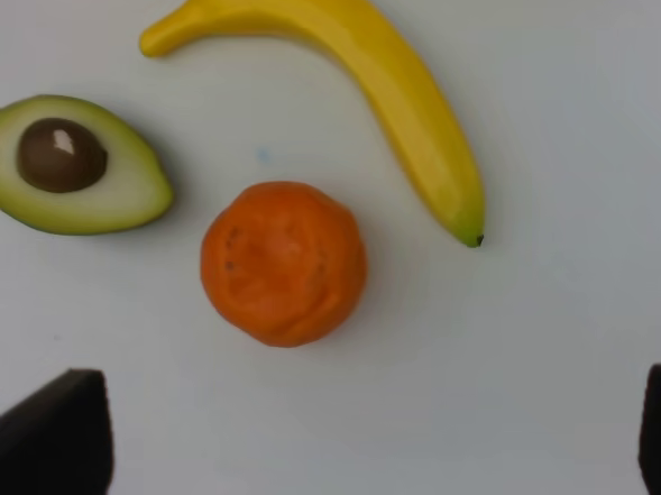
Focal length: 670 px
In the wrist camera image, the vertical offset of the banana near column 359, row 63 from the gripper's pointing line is 2.6 centimetres up.
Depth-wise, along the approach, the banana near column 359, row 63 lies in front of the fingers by 22.4 centimetres.
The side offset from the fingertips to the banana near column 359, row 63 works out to 0.4 centimetres left.
